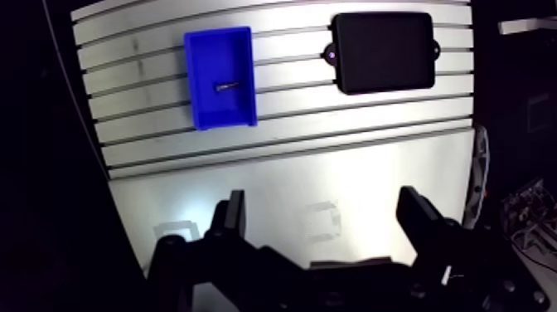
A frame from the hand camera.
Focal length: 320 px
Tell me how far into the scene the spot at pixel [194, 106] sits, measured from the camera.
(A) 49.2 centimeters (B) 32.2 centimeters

(A) 49.2 centimeters

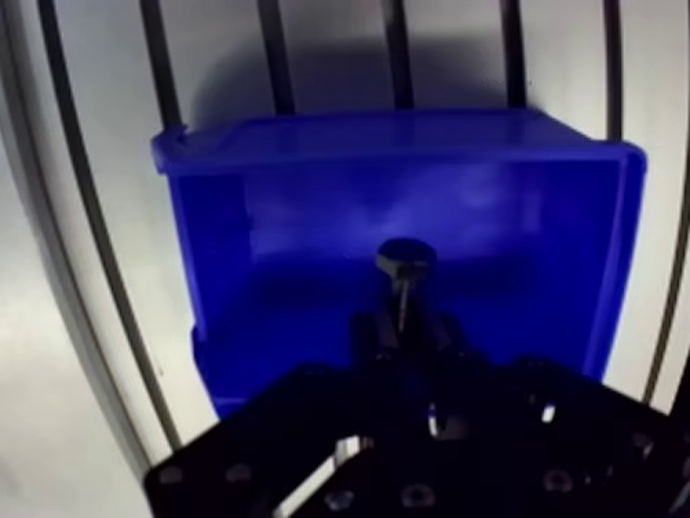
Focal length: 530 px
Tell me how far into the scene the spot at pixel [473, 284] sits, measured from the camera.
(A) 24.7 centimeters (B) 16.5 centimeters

(A) 24.7 centimeters

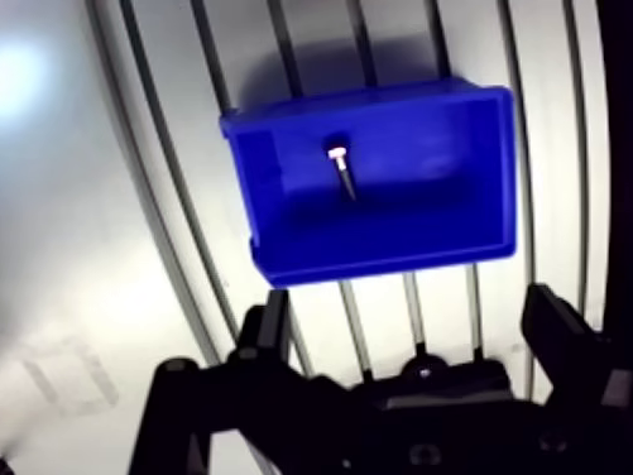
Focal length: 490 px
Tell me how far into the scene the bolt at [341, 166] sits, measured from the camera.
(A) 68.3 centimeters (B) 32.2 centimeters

(B) 32.2 centimeters

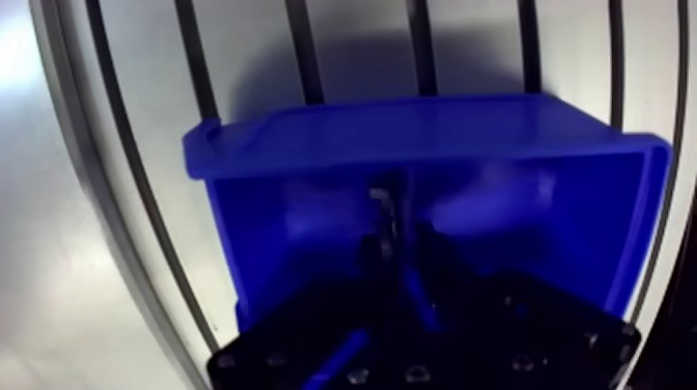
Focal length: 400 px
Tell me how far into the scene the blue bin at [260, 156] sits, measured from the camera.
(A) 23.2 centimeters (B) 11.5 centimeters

(B) 11.5 centimeters

